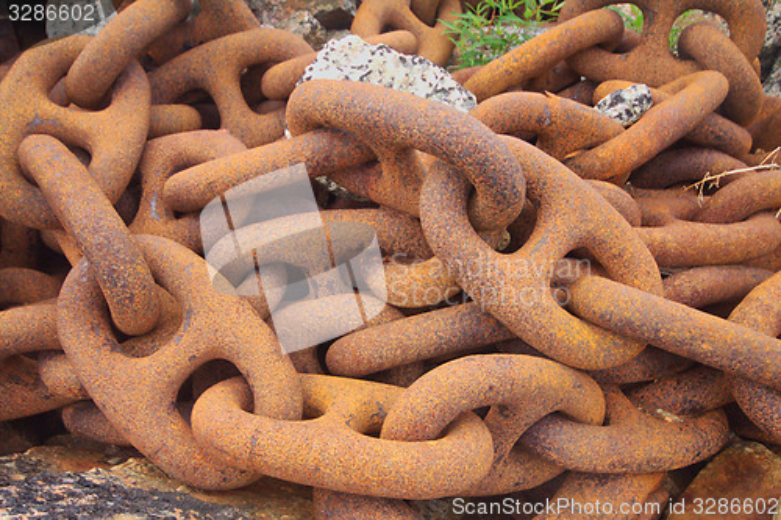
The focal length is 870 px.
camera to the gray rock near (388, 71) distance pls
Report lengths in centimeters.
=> 97.2
